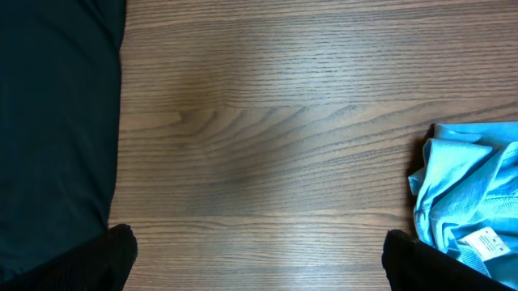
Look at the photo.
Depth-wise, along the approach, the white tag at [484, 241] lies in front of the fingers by 14.3 cm.
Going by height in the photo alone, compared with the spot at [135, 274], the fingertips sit higher.
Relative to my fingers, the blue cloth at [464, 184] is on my right.
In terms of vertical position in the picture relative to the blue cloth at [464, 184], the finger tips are further down.
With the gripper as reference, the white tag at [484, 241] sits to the right.
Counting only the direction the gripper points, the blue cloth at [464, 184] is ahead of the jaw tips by 15.3 cm.
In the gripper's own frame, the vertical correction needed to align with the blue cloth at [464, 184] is 8.1 cm down.
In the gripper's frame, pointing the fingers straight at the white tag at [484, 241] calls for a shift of 25.0 cm right and 15.0 cm down.
